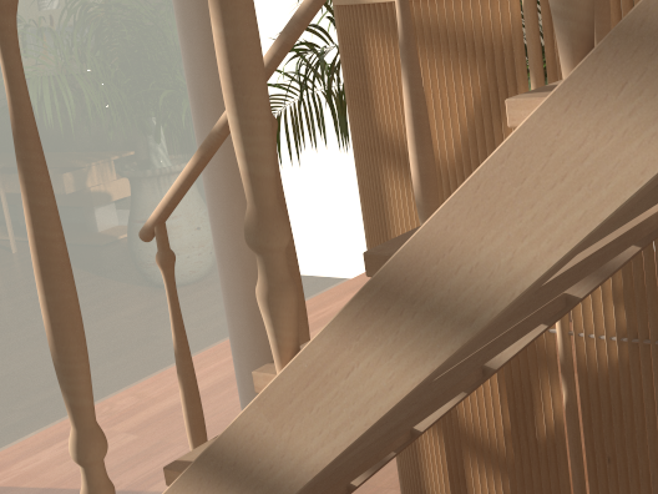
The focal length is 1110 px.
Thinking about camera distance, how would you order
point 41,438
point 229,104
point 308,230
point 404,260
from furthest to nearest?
point 308,230 → point 41,438 → point 229,104 → point 404,260

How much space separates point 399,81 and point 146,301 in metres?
2.80

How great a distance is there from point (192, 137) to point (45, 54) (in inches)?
34.7

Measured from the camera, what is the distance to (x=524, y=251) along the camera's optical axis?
105 centimetres

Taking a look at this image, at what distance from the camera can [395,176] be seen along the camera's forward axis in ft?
8.73

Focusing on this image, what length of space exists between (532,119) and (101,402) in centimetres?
413

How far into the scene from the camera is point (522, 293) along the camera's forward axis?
1.07 metres

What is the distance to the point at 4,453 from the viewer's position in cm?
449

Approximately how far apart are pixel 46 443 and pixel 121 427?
0.29m

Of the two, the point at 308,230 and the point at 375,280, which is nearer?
the point at 375,280

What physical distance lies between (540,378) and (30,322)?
2758 millimetres

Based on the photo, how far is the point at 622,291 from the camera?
2.23 metres

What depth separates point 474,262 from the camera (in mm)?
1090

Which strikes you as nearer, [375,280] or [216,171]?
[375,280]

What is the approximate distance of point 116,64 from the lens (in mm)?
4883

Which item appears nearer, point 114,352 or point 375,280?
point 375,280

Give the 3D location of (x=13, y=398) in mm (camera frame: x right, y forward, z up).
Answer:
(-1266, 4566, -606)

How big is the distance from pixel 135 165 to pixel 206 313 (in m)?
0.83

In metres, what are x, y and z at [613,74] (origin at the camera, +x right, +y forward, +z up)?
(0.25, 0.94, 0.15)

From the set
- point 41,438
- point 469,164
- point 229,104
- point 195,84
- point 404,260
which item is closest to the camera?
point 404,260

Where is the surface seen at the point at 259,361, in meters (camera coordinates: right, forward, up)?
(-0.19, 3.12, -0.32)

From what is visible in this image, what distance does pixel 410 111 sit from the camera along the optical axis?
2.24m

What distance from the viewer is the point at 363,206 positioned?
2933mm
